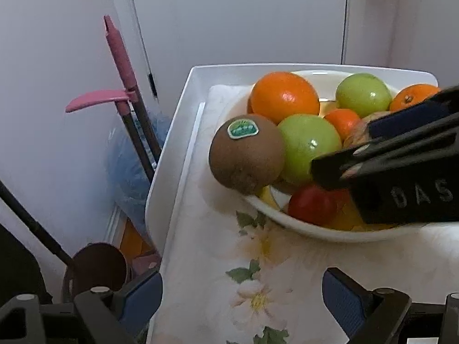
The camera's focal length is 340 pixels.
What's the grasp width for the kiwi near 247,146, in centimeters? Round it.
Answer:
My estimate is 5cm.
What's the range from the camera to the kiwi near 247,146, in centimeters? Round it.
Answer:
I'd say 20cm.
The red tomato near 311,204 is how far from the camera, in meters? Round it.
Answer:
Looks like 0.22m.
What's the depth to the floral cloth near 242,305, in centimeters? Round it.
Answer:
Estimated at 21cm.
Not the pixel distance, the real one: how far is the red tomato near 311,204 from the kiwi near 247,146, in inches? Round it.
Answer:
~2in
